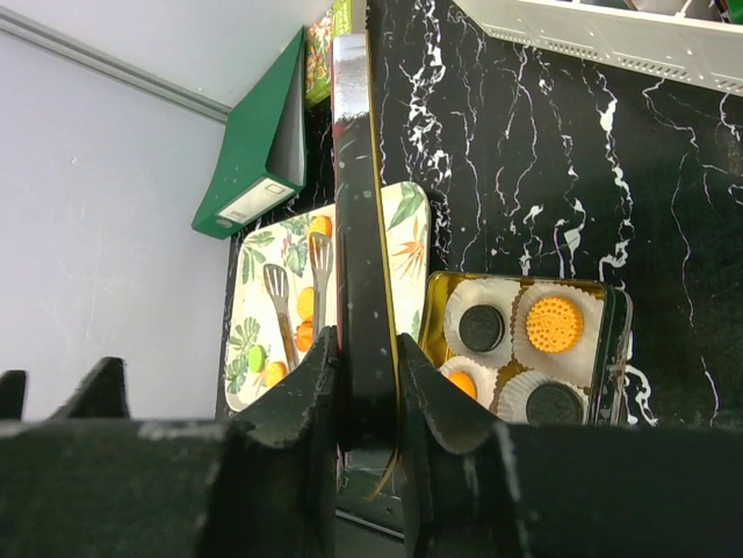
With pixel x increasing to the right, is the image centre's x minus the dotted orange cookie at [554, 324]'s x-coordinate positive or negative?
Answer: negative
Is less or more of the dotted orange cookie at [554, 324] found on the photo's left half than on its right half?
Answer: less
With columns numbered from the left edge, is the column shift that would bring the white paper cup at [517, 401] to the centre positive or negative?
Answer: negative
